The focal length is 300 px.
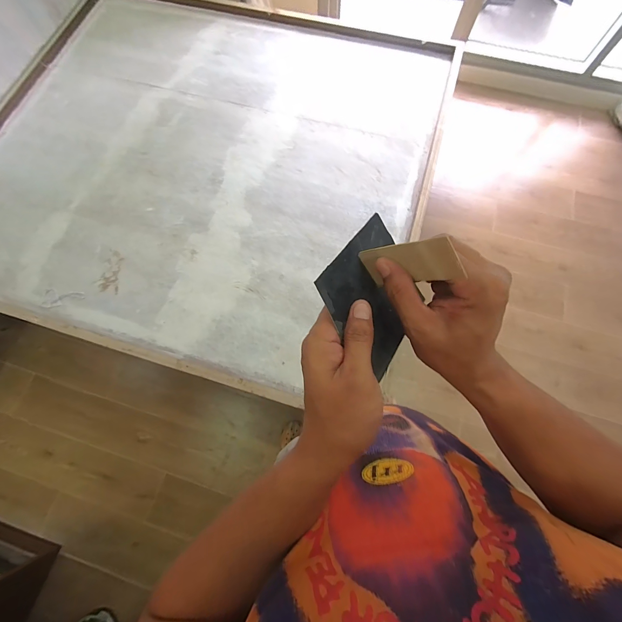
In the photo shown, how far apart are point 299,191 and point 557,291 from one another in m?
1.376

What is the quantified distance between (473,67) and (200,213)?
2.014m

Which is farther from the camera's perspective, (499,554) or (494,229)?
(494,229)

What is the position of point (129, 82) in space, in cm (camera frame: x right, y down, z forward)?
(-92.7, -116.4, 154.1)

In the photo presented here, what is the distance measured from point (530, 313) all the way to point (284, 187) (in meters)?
1.346

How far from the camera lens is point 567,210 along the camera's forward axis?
5.640 ft

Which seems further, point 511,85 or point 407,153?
point 511,85

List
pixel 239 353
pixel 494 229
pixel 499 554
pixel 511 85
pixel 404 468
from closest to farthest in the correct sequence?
pixel 499 554
pixel 404 468
pixel 239 353
pixel 494 229
pixel 511 85

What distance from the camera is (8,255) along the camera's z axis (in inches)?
51.96

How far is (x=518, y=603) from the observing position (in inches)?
7.17

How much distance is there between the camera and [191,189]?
53.17 inches

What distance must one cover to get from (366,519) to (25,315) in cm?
146.4

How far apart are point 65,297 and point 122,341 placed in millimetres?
304

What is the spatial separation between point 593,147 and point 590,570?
251.8cm

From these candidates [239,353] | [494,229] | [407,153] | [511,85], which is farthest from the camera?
[511,85]

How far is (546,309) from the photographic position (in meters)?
1.505

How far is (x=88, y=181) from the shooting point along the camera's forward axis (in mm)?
1316

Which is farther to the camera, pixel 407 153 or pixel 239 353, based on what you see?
pixel 407 153

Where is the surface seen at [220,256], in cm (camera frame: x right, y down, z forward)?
(-37.5, -22.6, 124.4)

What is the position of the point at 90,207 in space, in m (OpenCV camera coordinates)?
(-0.957, -0.450, 1.313)

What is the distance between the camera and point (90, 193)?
4.313ft

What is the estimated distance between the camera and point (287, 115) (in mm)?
1482

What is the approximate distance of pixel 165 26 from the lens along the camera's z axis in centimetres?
168.5
